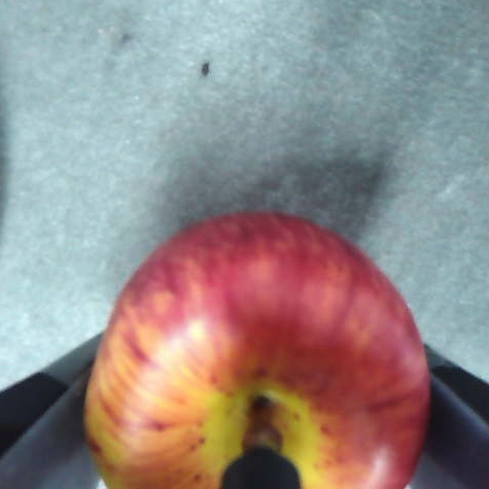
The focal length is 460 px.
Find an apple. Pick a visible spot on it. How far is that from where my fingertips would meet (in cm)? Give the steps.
Where the fingertips would meet: pixel (253, 330), depth ≈ 13.4 cm
Apple: pixel (256, 336), depth ≈ 7.7 cm
Forward = object depth - fingertip depth = 7.7 - 13.4 = -5.7 cm
Right of the fingertips ≈ 0.1 cm
Down from the fingertips ≈ -1.0 cm
Straight-line distance = sqrt(forward^2 + right^2 + down^2) = sqrt((-5.7)^2 + 0.1^2 + (-1.0)^2) = 5.8 cm
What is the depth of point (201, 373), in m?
0.077
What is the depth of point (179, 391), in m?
0.077
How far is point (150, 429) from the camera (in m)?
0.078
